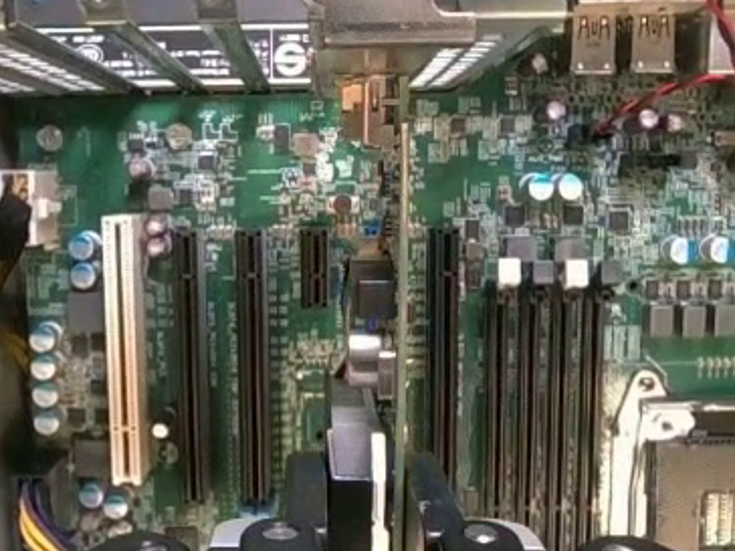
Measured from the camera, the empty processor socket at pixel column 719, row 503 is 27 cm away.
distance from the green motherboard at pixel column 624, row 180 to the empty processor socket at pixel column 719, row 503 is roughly 11 cm
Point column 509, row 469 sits 27 cm from the camera.
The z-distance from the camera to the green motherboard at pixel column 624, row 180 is 26 cm.
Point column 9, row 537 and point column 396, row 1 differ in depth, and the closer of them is point column 396, row 1.
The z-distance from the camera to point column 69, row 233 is 25 cm.
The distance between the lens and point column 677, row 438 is 27 cm.
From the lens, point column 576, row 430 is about 27 cm away.
